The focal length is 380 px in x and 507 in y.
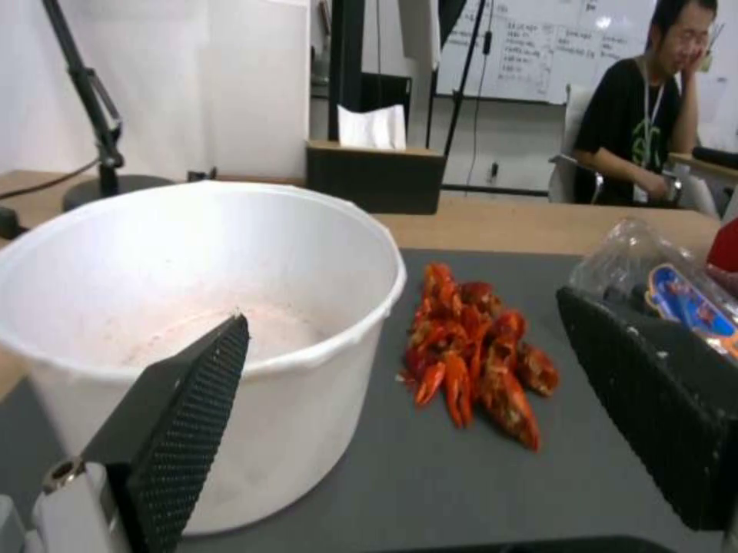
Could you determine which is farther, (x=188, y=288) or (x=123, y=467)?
(x=188, y=288)

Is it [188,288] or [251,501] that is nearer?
[251,501]

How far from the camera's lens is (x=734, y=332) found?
11.39 inches

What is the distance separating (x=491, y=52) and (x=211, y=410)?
8.713ft

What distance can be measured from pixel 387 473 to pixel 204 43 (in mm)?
595

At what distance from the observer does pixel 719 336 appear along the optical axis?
0.954 ft

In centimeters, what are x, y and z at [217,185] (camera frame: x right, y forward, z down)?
(-13.1, 32.7, -6.4)

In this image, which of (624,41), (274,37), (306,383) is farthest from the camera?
(624,41)

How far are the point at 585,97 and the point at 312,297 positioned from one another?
206.9 centimetres

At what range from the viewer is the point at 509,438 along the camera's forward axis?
264 millimetres

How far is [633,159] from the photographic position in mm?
1724

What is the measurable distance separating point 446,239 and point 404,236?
0.064 meters

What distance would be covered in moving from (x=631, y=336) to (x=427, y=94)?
8.638 feet

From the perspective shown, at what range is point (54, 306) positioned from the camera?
21.5 cm

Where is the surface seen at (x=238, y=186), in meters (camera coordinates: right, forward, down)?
(-0.114, 0.331, -0.064)

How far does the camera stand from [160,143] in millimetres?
644

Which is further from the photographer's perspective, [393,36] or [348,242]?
[393,36]

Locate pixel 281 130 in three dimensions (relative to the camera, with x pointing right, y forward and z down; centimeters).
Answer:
(-14.3, 62.5, -19.2)

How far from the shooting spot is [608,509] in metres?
0.227

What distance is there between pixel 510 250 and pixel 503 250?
12 millimetres

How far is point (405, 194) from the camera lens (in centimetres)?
62.5

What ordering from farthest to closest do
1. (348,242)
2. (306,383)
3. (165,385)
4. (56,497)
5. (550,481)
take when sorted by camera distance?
1. (348,242)
2. (550,481)
3. (306,383)
4. (165,385)
5. (56,497)

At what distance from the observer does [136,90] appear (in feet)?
2.012
